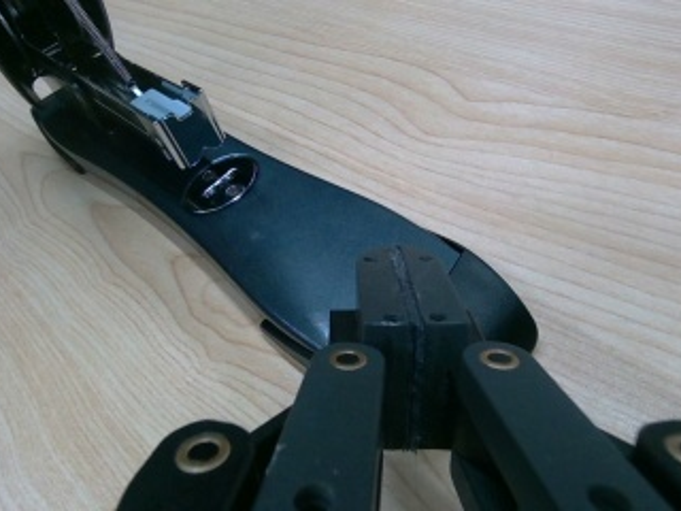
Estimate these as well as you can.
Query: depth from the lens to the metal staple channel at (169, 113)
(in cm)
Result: I'd estimate 13.8 centimeters.
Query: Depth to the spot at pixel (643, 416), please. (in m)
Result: Somewhere near 0.100 meters.
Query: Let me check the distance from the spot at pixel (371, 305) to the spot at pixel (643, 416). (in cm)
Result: ~7.1 centimeters
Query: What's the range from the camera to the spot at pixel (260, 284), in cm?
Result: I'd estimate 13.1 centimeters.
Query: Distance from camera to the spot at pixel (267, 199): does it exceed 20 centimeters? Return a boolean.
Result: false
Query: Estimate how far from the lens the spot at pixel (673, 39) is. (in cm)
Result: That's 17.5 centimeters.
